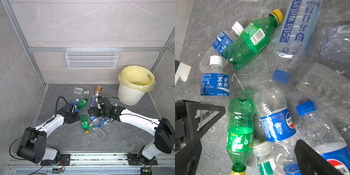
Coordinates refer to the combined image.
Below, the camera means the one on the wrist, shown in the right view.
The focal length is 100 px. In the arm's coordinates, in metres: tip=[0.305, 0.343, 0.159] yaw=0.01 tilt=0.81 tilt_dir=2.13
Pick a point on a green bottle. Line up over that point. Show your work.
Green bottle: pixel (240, 131)
Going straight down, the gripper lands at: (271, 128)
Error right in the picture ≈ -0.065 m
Error up in the picture ≈ -0.012 m
Picture right, in the arm's axes = (cos(yaw), sin(yaw)) = (cos(0.01), sin(0.01)) = (1.000, 0.010)
Picture up, in the arm's axes = (-sin(yaw), cos(yaw)) = (-0.010, 1.000)
Move = error right × picture right + error up × picture up = -0.065 × (1.000, 0.010) + (-0.012) × (-0.010, 1.000) = (-0.065, -0.013) m
New position = tip + move = (0.305, 0.343) + (-0.065, -0.013) = (0.240, 0.330) m
Distance to move = √((-0.065)² + (-0.013)²) = 0.066 m
Lined up already (within 0.02 m)? 0.066 ≥ 0.02, so no
